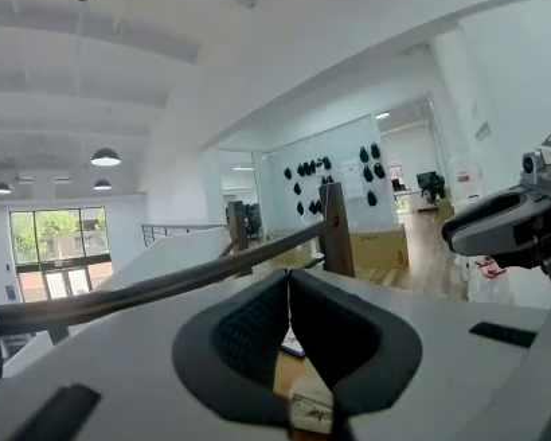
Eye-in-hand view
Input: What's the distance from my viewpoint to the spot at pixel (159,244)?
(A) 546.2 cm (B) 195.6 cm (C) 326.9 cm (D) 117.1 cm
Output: (B) 195.6 cm
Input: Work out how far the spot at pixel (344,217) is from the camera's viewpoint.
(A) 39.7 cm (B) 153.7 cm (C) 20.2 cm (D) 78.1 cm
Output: (B) 153.7 cm
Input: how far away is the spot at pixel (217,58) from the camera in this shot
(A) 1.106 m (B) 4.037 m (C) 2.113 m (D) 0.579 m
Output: (C) 2.113 m
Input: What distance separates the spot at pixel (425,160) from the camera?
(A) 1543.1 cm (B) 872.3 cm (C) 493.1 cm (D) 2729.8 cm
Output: (C) 493.1 cm
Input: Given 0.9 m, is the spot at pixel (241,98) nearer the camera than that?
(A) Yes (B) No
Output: (B) No
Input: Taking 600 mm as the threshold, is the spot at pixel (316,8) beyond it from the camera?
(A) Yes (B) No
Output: (A) Yes
